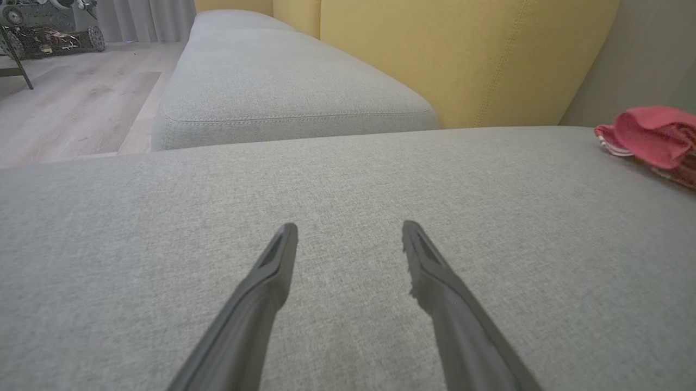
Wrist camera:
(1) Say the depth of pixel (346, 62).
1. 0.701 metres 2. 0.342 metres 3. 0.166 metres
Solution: 1.
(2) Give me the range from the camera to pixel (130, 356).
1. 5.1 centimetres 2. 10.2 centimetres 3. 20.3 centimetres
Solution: 2.
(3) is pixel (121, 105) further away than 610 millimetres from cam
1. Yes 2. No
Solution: 1.
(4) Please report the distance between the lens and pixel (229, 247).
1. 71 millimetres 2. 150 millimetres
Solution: 2.
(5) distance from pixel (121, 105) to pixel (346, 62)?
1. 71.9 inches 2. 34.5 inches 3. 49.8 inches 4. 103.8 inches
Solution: 3.
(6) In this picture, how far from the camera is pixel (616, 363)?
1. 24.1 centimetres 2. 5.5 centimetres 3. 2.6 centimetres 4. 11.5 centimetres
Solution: 4.
